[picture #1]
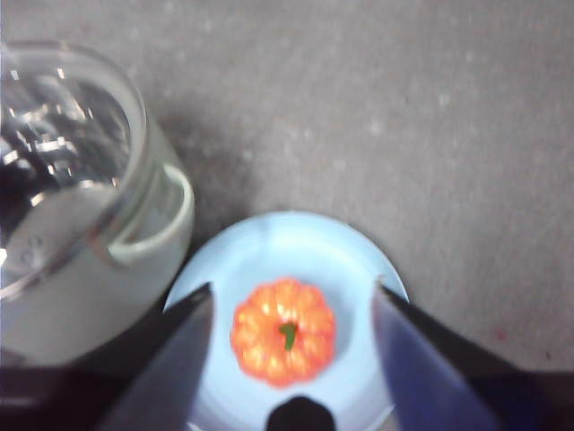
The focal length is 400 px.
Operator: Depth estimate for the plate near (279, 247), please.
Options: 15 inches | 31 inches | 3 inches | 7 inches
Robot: 15 inches
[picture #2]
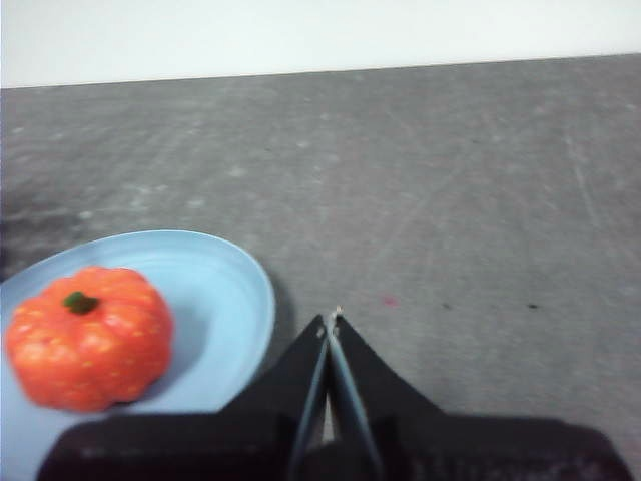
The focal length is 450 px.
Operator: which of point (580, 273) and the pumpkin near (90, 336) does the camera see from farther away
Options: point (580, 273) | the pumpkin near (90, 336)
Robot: point (580, 273)
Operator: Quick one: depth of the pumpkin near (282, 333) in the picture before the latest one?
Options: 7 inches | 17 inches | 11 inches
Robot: 11 inches
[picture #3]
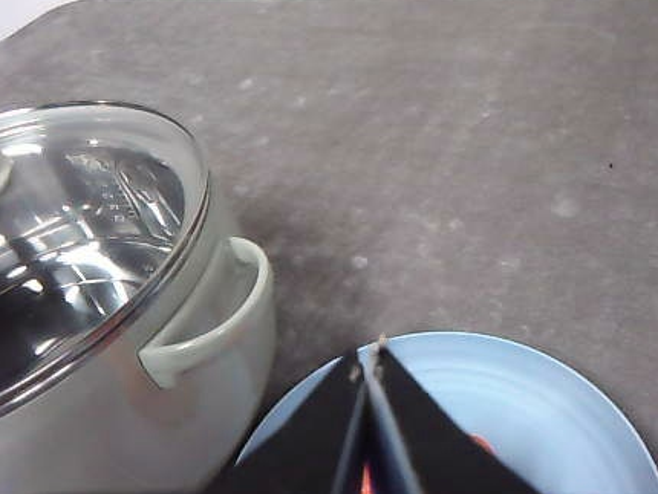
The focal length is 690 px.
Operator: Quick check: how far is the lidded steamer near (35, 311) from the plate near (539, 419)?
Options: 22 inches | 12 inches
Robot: 12 inches
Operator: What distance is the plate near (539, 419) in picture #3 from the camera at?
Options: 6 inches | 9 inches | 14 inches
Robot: 14 inches
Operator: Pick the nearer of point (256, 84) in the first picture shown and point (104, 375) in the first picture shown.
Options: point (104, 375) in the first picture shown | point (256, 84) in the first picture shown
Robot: point (104, 375) in the first picture shown
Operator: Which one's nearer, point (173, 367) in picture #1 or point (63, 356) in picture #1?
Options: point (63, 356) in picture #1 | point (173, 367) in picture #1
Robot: point (173, 367) in picture #1
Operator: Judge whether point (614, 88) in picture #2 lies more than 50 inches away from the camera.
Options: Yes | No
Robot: No
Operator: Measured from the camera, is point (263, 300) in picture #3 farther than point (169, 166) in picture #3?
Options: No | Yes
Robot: No
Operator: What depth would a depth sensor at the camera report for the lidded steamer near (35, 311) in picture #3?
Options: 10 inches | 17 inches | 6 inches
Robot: 17 inches
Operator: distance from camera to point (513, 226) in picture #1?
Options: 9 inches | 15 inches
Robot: 15 inches
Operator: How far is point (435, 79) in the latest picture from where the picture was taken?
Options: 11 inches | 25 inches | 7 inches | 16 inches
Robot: 25 inches
